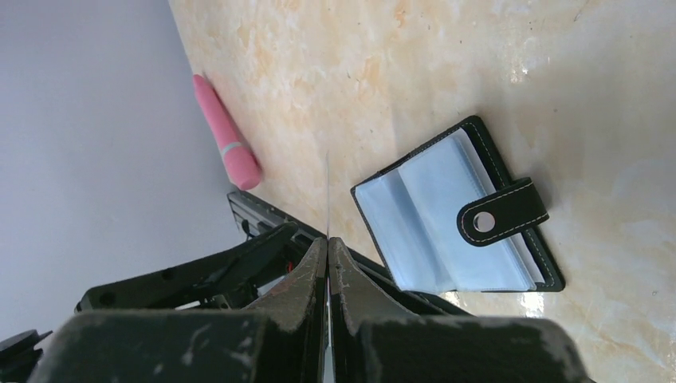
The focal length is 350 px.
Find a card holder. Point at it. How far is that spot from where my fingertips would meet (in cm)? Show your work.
Where the fingertips would meet: at (329, 241), depth ≈ 14.9 cm
Card holder: at (482, 243), depth ≈ 16.2 cm
Forward = object depth - fingertip depth = 16.2 - 14.9 = 1.3 cm
Right of the fingertips ≈ 7.2 cm
Down from the fingertips ≈ 0.3 cm
Total distance = √(forward² + right² + down²) = √(1.3² + 7.2² + 0.3²) = 7.3 cm
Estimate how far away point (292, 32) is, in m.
0.31
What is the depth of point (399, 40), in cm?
21.1
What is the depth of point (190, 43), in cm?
60.9
